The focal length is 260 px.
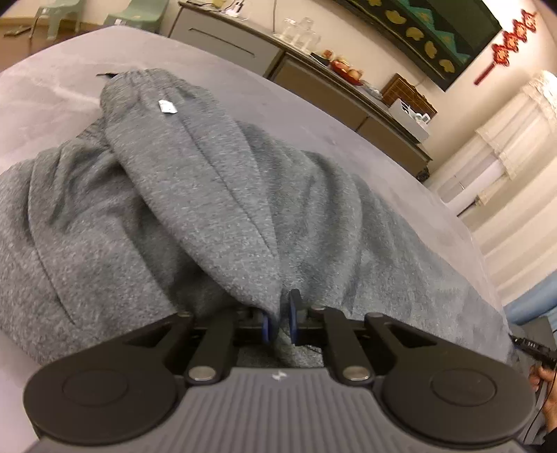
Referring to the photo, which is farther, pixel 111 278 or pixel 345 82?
pixel 345 82

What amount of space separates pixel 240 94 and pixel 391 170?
37.8 cm

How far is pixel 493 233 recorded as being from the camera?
53.12 inches

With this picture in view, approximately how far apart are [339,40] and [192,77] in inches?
53.87

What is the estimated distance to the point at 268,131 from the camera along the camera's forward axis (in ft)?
1.091

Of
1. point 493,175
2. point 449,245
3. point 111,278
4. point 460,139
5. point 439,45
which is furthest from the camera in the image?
point 460,139

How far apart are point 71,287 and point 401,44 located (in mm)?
1713

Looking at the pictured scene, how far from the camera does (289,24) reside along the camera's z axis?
3.362 feet

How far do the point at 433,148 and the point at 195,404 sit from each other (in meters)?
2.088

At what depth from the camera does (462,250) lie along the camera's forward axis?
1.900 ft

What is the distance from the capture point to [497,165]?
1216 mm

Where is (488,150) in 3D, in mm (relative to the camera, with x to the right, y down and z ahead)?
(1343, -574, 1225)

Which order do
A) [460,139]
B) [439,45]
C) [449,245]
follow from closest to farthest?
[449,245]
[439,45]
[460,139]

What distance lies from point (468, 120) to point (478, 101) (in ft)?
0.581

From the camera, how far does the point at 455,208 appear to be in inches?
60.96

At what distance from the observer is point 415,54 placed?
110.7 centimetres

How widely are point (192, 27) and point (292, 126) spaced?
115.3cm

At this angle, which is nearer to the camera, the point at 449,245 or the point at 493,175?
the point at 449,245

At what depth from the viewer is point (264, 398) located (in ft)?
0.173

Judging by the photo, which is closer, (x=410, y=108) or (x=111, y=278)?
(x=111, y=278)

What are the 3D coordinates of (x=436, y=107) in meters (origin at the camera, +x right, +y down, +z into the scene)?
(1.065, -0.898, 1.393)

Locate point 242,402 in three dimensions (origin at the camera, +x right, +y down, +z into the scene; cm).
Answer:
(-0.9, 3.8, 5.1)

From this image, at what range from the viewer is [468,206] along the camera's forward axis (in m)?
1.523
